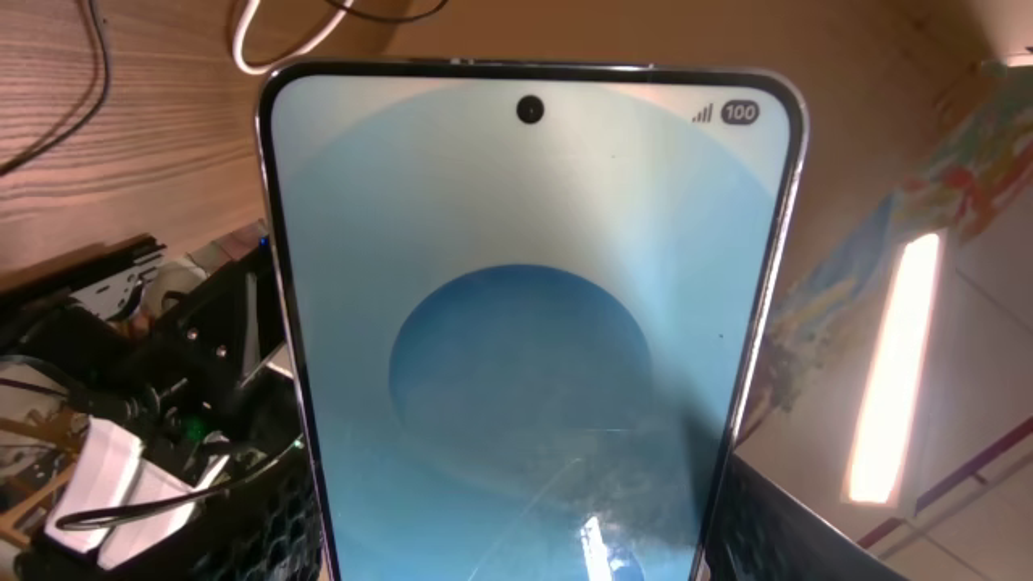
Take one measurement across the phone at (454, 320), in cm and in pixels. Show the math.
True size ≈ 7.1 cm
Edges: (286, 320), (762, 320)
Apparent size = 762 - 286 = 476 px
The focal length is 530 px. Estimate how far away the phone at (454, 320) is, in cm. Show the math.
Depth = focal length · true size / apparent size = 530 · 7.1 / 476 = 7.9 cm
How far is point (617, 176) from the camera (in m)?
0.070
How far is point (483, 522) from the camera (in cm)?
9.3
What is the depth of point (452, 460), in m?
0.088
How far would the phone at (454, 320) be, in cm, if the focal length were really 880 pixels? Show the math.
Depth = focal length · true size / apparent size = 880 · 7.1 / 476 = 13.1 cm
